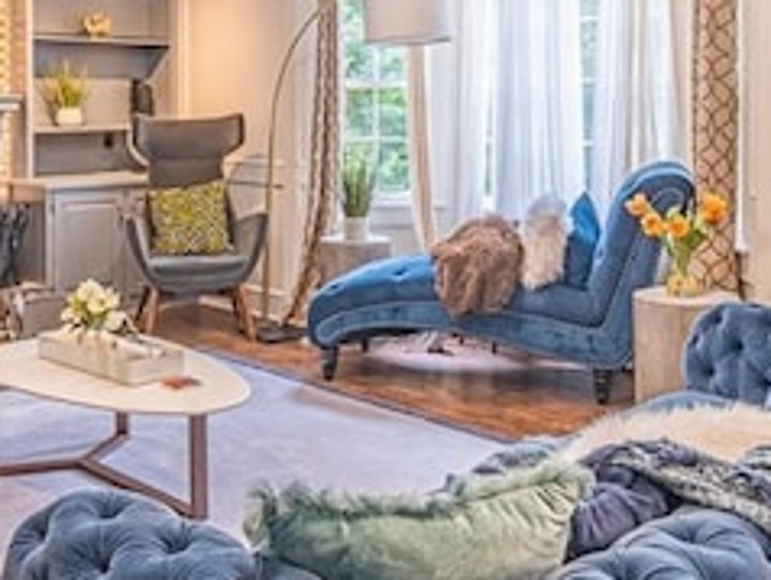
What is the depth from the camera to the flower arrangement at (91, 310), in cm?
357.6
